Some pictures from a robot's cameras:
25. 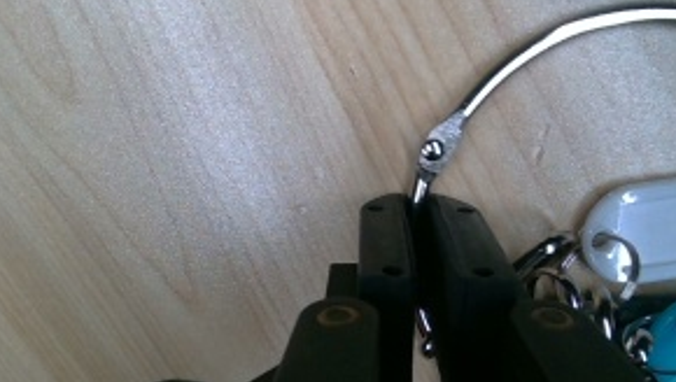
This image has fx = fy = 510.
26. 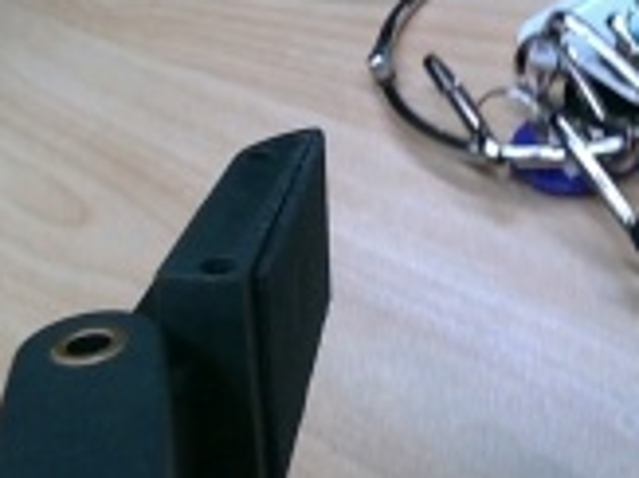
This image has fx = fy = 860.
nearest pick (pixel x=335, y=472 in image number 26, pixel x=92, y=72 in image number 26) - pixel x=335, y=472 in image number 26
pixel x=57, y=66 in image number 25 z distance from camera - 10.2cm
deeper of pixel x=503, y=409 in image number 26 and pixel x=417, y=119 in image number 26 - pixel x=417, y=119 in image number 26
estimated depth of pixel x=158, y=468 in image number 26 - 5.9cm
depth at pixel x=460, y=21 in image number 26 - 20.5cm
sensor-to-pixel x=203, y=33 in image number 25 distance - 9.8cm
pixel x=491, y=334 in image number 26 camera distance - 14.9cm
